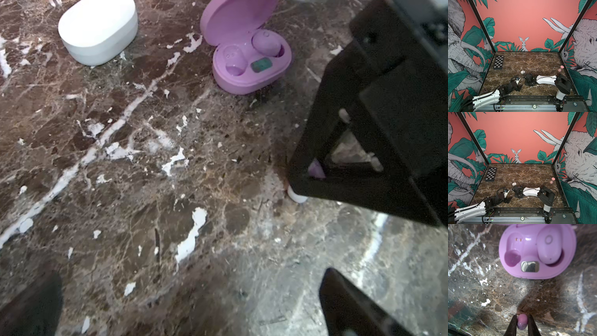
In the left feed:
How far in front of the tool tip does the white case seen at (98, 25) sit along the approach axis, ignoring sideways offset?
about 136 millimetres
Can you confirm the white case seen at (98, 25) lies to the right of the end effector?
no
